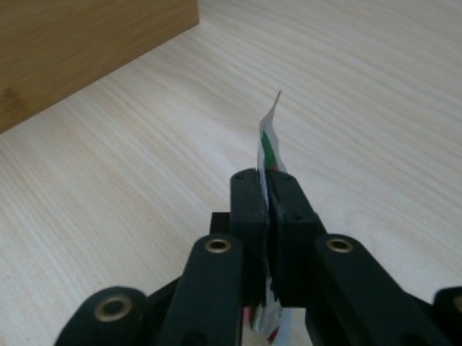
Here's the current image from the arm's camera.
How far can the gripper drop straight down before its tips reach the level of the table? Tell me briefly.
The drop is 4.9 cm.
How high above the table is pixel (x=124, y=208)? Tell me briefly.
It's 0.0 cm up.
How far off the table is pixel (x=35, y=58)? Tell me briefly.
It's 3.2 cm up.
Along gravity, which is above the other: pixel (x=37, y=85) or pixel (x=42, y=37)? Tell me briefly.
Pixel (x=42, y=37) is higher.
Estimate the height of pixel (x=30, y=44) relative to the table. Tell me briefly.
Its height is 4.0 cm.
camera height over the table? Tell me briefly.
It's 14.7 cm up.
